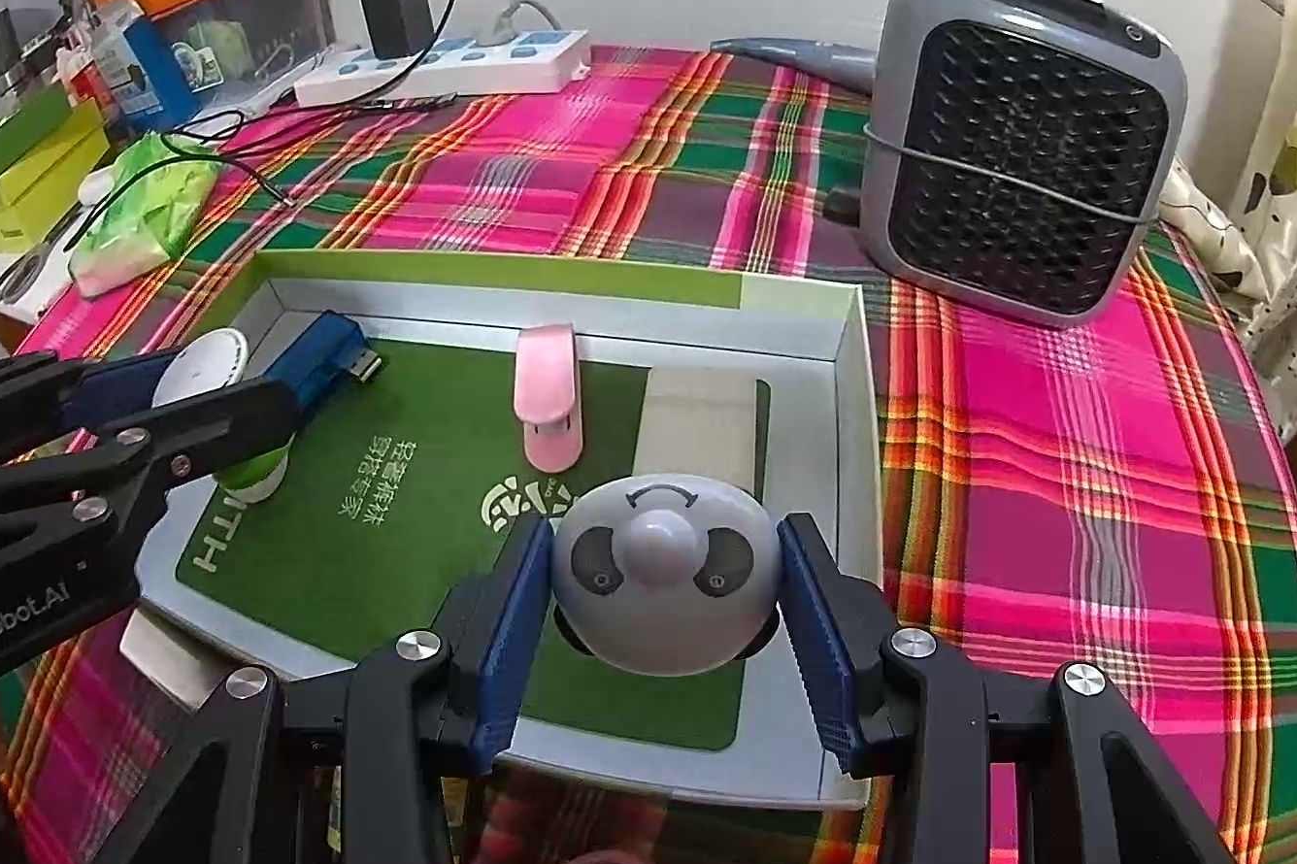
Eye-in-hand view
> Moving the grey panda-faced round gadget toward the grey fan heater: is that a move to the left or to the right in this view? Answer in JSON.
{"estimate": "right"}
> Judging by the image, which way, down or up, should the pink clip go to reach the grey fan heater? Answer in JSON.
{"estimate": "up"}
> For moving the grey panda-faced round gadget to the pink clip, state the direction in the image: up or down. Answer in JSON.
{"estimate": "up"}
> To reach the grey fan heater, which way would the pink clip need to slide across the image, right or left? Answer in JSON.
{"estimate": "right"}
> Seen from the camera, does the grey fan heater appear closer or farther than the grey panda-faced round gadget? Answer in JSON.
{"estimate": "farther"}
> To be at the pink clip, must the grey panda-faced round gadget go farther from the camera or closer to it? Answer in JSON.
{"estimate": "farther"}
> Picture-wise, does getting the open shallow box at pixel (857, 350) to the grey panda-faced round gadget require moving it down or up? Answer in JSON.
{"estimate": "down"}
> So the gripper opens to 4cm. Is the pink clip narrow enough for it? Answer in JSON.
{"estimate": true}
